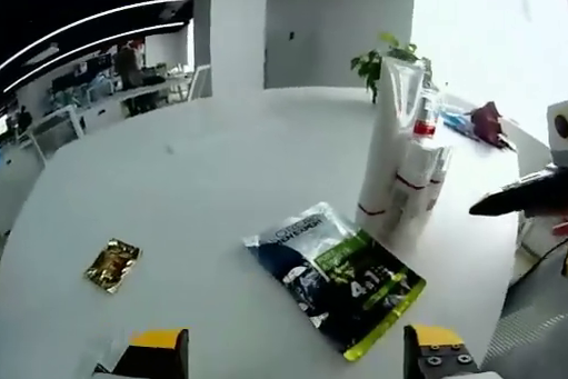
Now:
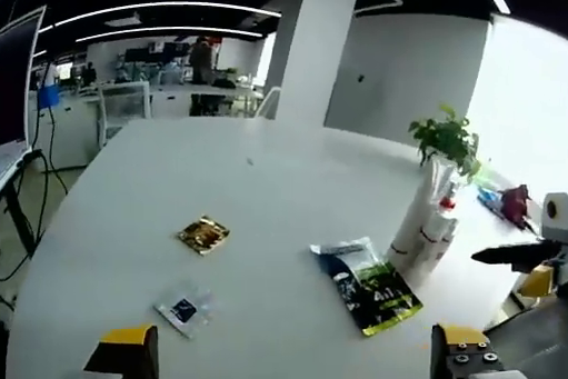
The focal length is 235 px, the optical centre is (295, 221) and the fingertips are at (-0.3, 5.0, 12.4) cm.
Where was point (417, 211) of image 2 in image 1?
[382, 154]
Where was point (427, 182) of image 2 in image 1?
[387, 112]
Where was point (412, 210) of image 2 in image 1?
[375, 154]
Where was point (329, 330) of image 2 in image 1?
[290, 361]
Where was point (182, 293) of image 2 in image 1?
[98, 355]
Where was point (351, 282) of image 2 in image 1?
[312, 278]
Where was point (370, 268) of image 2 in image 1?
[337, 247]
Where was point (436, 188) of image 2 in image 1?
[403, 109]
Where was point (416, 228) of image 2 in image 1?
[388, 175]
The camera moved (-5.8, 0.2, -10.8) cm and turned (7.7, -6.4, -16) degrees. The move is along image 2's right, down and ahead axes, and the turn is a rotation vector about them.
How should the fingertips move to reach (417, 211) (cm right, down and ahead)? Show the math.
Match in image 1: (382, 154)
Lens distortion: too large to triangulate
Depth ≈ 30.1 cm
Right of the camera ≈ 17.3 cm
Down from the camera ≈ -1.4 cm
Offset = (right, down, depth) − fingertips = (17.3, -1.4, 30.1) − (-0.3, 5.0, 12.4) = (17.6, -6.4, 17.7) cm
Between the fingers? no
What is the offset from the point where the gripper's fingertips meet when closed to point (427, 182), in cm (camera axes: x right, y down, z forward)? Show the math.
Match in image 1: (387, 112)
Lens distortion: too large to triangulate
Depth ≈ 27.8 cm
Right of the camera ≈ 17.8 cm
Down from the camera ≈ -5.2 cm
Offset = (right, down, depth) − fingertips = (17.8, -5.2, 27.8) − (-0.3, 5.0, 12.4) = (18.1, -10.2, 15.4) cm
Between the fingers? no
